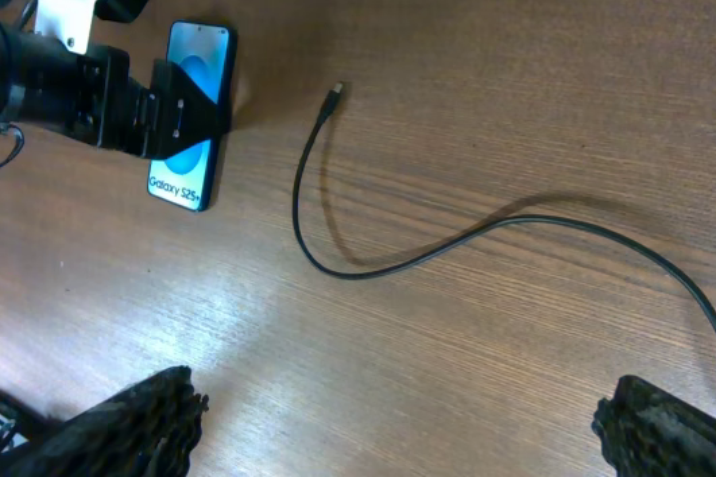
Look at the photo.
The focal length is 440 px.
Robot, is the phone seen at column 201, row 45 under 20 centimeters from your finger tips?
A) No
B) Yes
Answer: A
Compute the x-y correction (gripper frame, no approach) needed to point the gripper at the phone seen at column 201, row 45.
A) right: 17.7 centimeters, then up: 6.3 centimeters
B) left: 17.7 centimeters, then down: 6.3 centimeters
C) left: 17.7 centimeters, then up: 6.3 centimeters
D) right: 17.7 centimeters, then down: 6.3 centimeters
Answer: C
